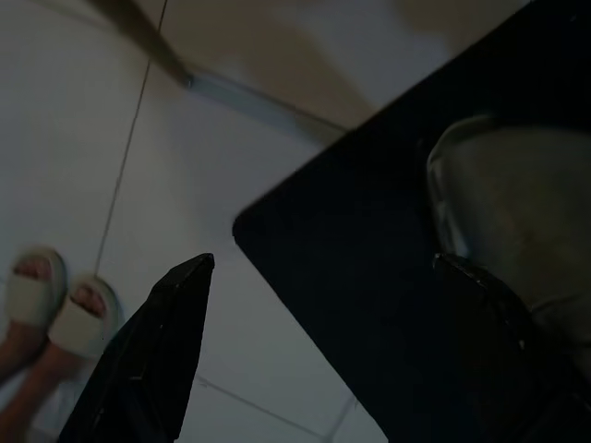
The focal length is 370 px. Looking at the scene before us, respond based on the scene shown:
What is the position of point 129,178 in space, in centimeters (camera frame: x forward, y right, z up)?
(54.8, -24.7, 6.5)

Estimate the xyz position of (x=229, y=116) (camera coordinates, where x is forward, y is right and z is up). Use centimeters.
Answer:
(50.3, -9.0, 14.4)

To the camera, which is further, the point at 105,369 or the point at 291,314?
the point at 291,314

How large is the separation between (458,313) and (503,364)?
0.075 ft

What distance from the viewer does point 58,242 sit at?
592 millimetres

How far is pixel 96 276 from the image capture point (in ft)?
1.97

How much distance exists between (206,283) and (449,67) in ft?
1.51

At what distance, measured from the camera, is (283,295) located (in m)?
0.55

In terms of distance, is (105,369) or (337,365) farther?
(337,365)

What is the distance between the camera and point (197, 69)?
0.49 meters

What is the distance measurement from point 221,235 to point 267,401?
290 mm

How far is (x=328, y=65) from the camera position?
0.47 m

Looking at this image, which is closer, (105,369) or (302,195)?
(105,369)

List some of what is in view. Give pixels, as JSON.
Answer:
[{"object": "dark mat", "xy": [368, 278]}, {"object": "tiled floor", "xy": [83, 128]}]

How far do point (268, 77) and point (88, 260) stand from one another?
1.339ft

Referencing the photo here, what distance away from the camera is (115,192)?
1.830 ft

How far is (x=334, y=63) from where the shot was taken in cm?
46.8

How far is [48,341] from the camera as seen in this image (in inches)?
23.06
